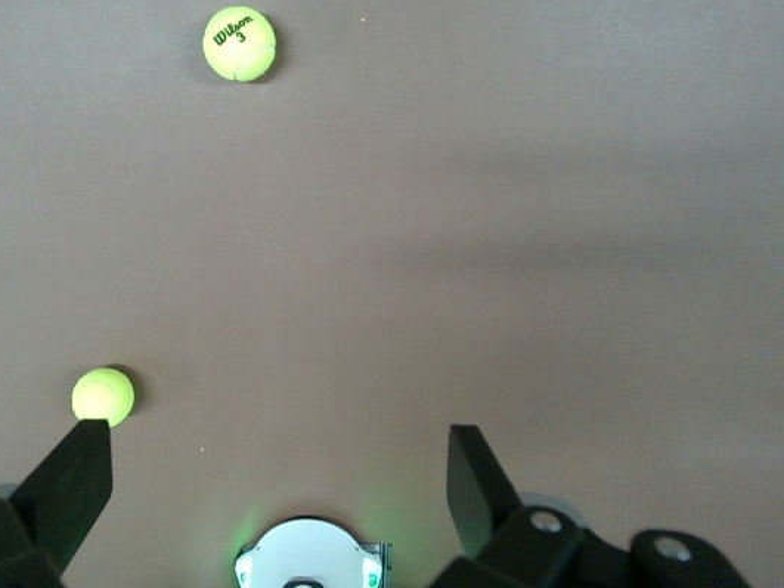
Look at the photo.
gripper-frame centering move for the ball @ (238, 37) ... 2.4 in to the left; 8.5 in up
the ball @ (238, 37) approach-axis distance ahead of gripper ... 14.9 in
